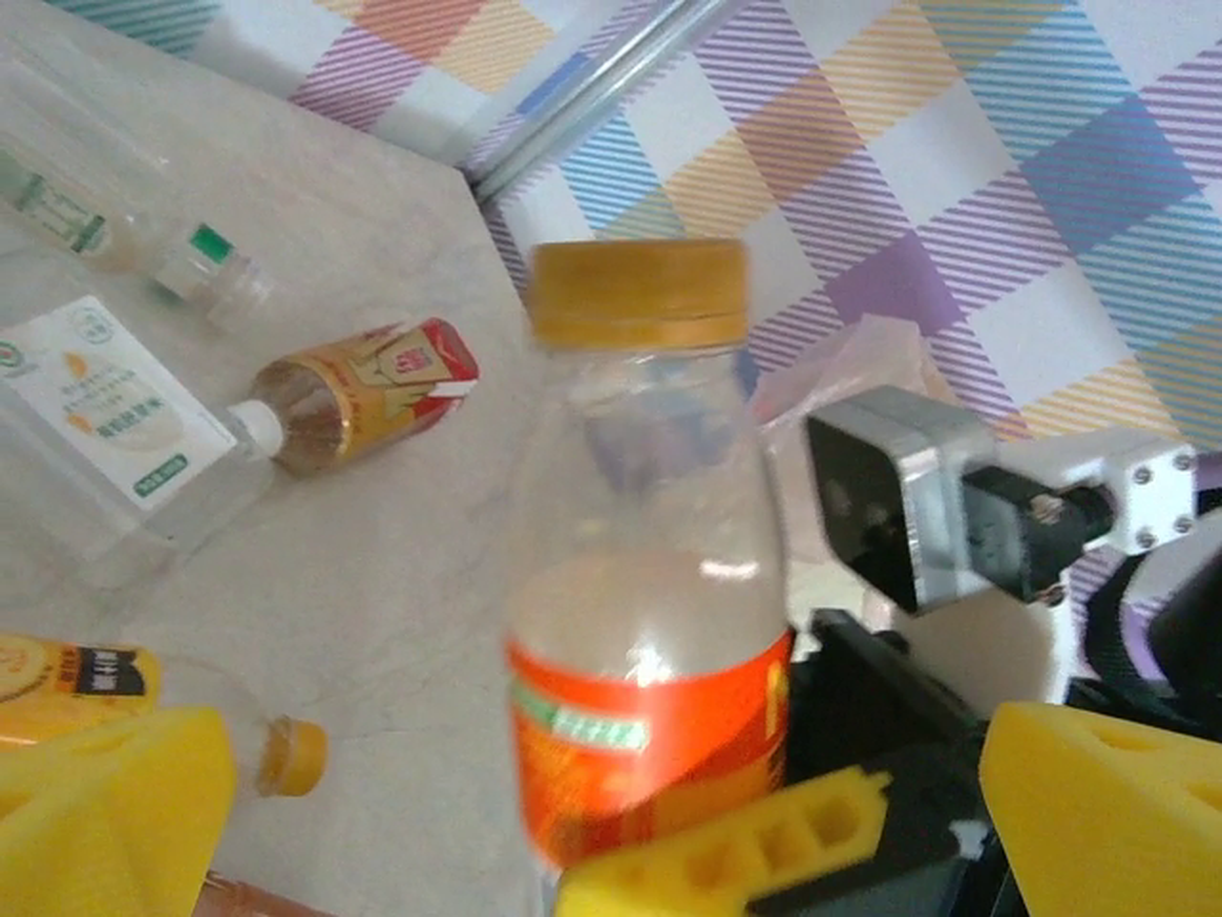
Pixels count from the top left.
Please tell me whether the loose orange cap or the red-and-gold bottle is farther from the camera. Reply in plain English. It's the red-and-gold bottle.
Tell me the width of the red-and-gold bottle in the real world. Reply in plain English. The red-and-gold bottle: about 6.4 cm.
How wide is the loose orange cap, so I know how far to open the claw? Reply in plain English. Looks like 2.7 cm.
